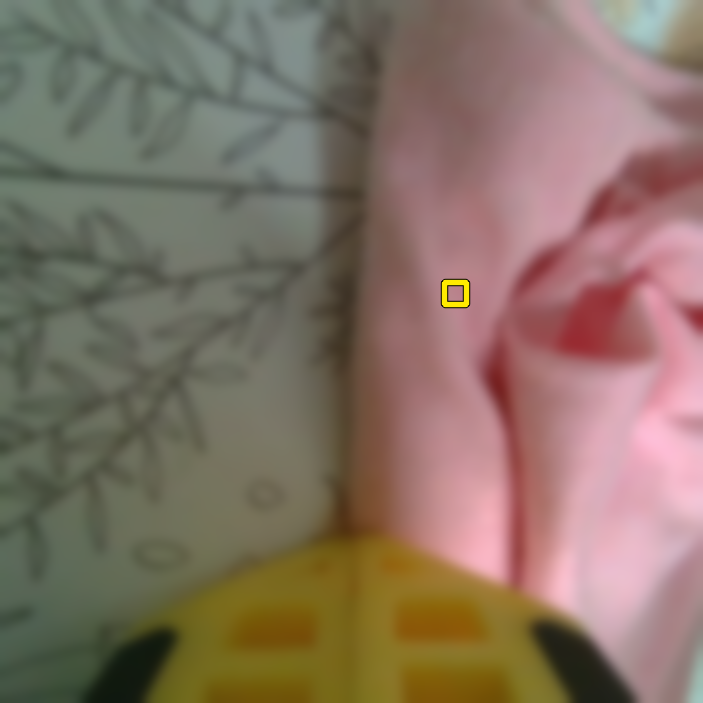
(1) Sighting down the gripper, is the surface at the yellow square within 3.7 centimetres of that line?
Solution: No.
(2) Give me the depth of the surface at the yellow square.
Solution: About 7.4 centimetres.
